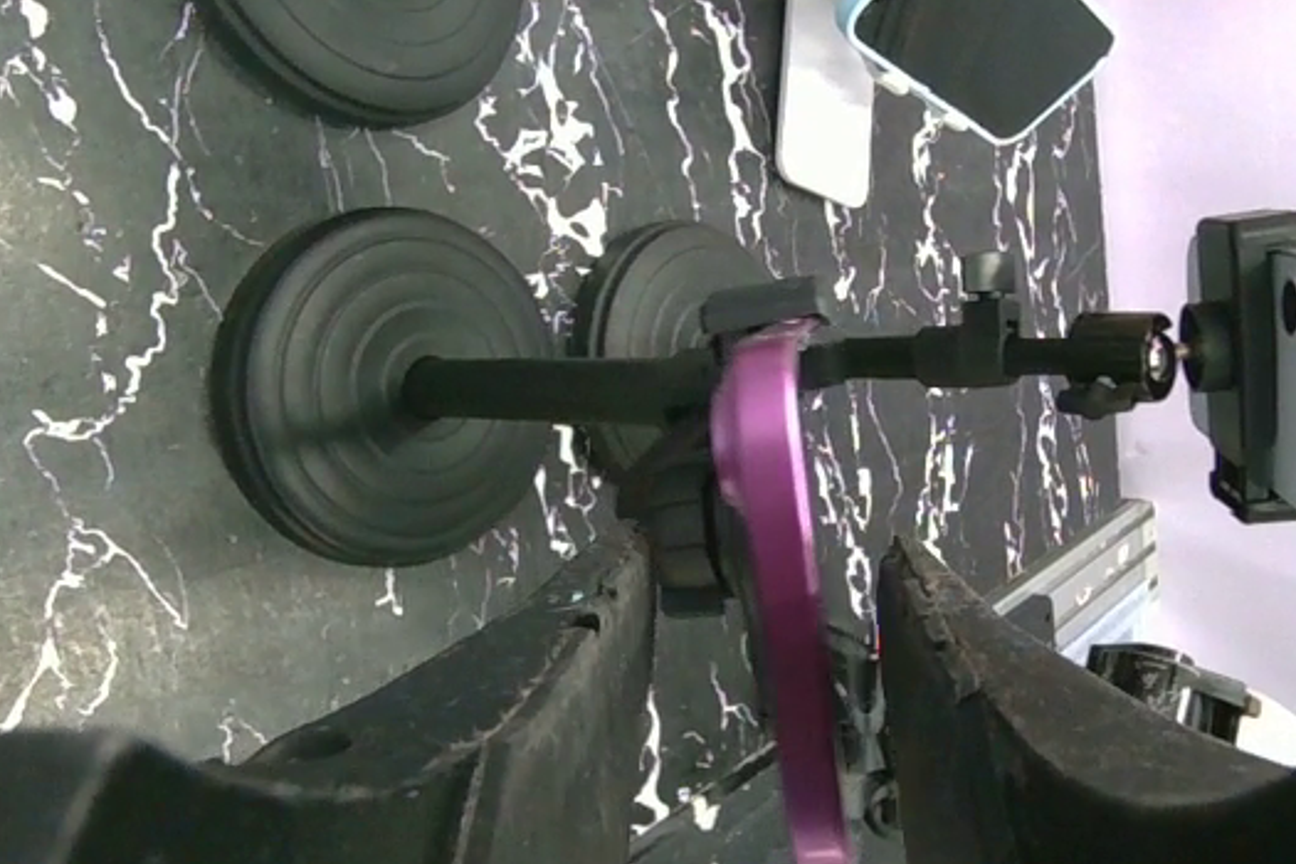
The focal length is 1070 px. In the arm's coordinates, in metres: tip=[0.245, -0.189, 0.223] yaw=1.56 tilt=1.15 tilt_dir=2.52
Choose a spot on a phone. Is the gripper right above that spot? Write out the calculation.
Phone: pixel (761, 480)
Spot straight below the gripper: (127, 468)
Offset right in the picture ≈ -0.019 m, after correcting for the viewing angle (in raw pixels, the point is right of the landing spot)
Offset up in the picture ≈ 0.012 m
Picture right, in the arm's axes = (cos(yaw), sin(yaw)) = (cos(1.56), sin(1.56)) = (0.011, 1.000)
Picture up, in the arm's axes = (-sin(yaw), cos(yaw)) = (-1.000, 0.011)
Move = offset right × picture right + offset up × picture up = -0.019 × (0.011, 1.000) + 0.012 × (-1.000, 0.011) = (-0.012, -0.019) m
New position = tip + move = (0.245, -0.189) + (-0.012, -0.019) = (0.233, -0.208) m
Distance to move = √((-0.012)² + (-0.019)²) = 0.022 m
Lined up (within 0.02 m)? 0.022 ≥ 0.02, so no
